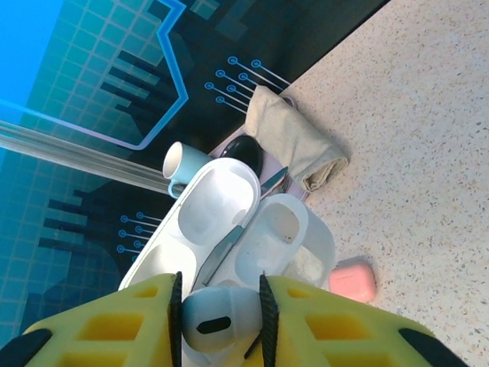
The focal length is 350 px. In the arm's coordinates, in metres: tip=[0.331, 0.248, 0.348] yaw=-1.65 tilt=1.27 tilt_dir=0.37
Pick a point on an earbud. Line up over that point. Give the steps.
Earbud: pixel (220, 316)
Spot straight below the gripper: (223, 293)
Offset right in the picture ~ 0.005 m
Offset up in the picture ~ -0.007 m
Picture right, in the arm's axes = (cos(yaw), sin(yaw)) = (cos(-1.65), sin(-1.65)) = (-0.079, -0.997)
Picture up, in the arm's axes = (-sin(yaw), cos(yaw)) = (0.997, -0.079)
Move = offset right * picture right + offset up * picture up = 0.005 * (-0.079, -0.997) + (-0.007) * (0.997, -0.079) = (-0.007, -0.004) m
Goal = tip + move = (0.331, 0.248) + (-0.007, -0.004) = (0.324, 0.244) m
Distance to move = sqrt((-0.007)**2 + (-0.004)**2) = 0.008 m
Lined up to begin with (within 0.02 m)? 0.008 < 0.02, so yes
